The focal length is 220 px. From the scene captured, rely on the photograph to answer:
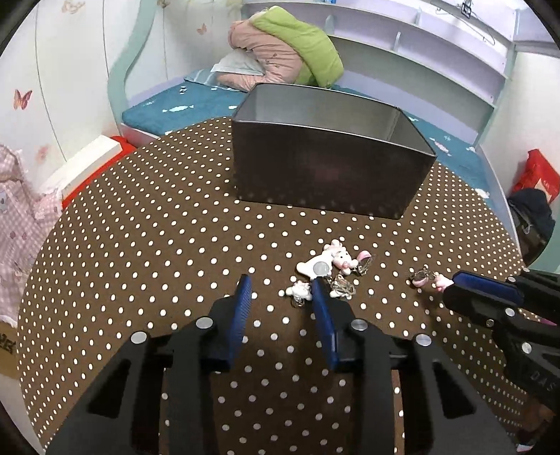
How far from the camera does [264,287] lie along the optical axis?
0.429ft

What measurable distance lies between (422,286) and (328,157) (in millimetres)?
115

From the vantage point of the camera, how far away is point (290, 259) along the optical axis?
14.4 cm

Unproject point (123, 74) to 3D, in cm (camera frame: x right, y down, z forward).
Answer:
(-87.4, -85.3, 76.9)

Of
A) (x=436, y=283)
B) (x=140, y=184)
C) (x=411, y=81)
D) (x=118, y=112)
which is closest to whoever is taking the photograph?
(x=436, y=283)

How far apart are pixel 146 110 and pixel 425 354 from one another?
1340mm

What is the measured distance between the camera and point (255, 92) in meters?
0.169

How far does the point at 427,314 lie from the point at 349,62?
161.8cm

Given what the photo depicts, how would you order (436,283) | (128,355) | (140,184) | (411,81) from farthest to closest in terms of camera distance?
(411,81)
(140,184)
(436,283)
(128,355)

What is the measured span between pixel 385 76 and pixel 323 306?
5.220ft

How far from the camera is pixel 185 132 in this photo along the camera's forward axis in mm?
237

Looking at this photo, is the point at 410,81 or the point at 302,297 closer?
the point at 302,297

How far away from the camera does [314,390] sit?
3.70 inches

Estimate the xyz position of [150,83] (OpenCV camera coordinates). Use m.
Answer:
(-0.803, -0.887, 0.970)

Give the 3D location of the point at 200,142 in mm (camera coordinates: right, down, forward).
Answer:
(-90, -96, 225)

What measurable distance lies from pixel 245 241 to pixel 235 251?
0.41 inches

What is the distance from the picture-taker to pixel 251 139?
0.424 ft

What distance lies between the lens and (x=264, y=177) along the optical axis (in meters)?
0.154

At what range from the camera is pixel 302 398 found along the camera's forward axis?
9.1cm

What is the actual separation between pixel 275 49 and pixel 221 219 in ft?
3.728

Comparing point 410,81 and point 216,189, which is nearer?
point 216,189

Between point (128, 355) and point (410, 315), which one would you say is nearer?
point (128, 355)

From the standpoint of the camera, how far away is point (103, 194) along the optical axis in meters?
0.170
